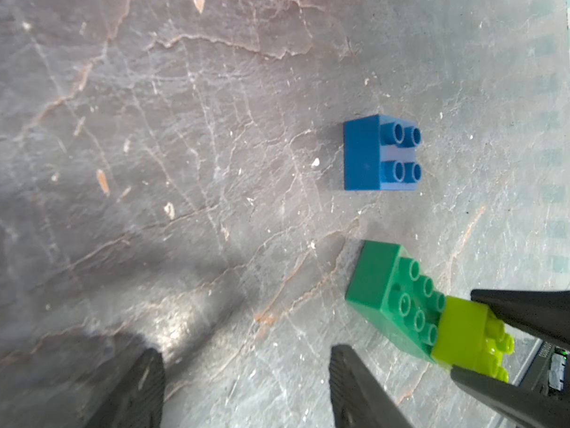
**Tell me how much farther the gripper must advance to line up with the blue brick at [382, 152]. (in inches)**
About 2.8 in, forward only.

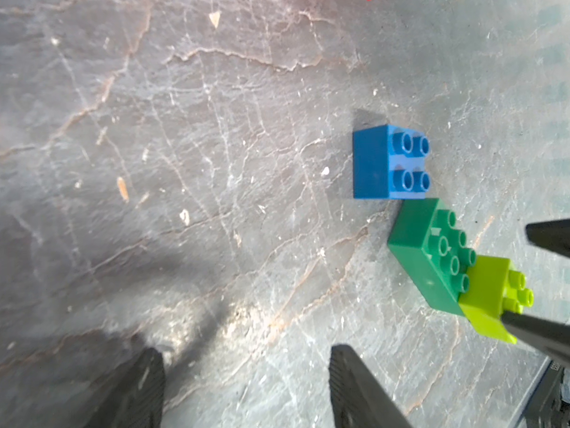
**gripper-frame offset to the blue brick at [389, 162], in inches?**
Estimate: 2.6 in right, 1.3 in up and 2.8 in forward.

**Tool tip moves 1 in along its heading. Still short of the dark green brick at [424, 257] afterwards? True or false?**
True.

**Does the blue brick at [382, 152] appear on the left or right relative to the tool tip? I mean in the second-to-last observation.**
Pretty sure it's right.

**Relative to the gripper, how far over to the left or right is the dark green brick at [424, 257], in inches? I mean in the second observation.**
3.7 in right, more or less.

